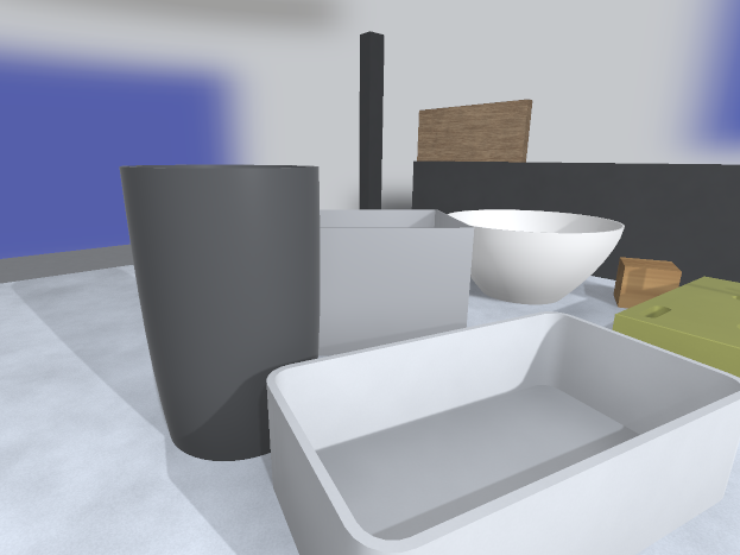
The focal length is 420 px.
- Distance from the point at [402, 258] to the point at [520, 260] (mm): 131
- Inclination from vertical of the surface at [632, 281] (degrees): 0
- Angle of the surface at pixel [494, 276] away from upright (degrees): 34
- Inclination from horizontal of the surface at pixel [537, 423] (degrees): 0
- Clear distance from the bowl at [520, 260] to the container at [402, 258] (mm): 23
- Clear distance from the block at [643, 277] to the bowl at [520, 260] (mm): 16
